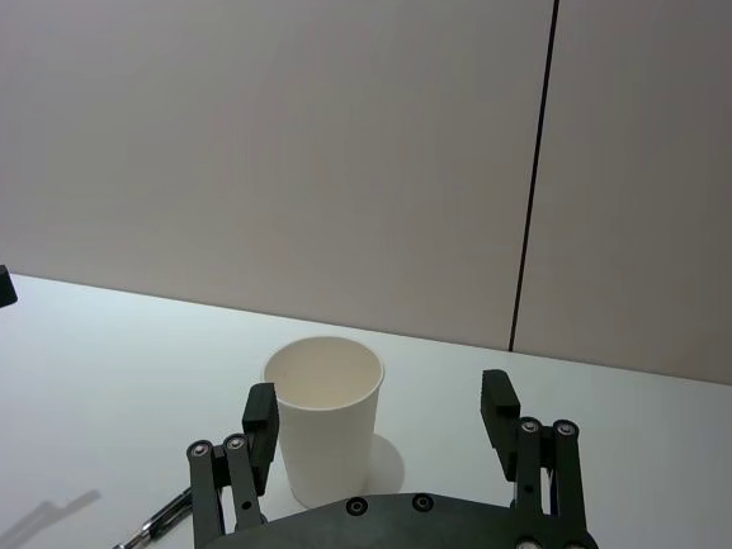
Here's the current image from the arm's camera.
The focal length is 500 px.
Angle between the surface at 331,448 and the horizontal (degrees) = 84
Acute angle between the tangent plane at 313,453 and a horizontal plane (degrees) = 85
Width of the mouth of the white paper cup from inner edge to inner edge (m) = 0.075
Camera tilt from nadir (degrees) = 60
